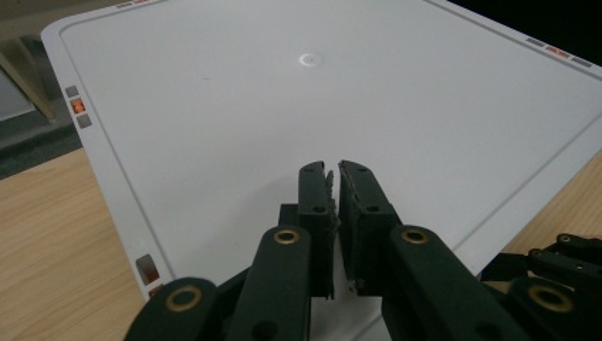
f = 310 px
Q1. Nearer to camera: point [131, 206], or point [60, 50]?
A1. Point [131, 206]

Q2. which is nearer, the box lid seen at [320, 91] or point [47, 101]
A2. The box lid seen at [320, 91]

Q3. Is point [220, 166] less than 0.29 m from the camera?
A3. Yes

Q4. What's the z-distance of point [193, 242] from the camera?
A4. Around 0.103 m

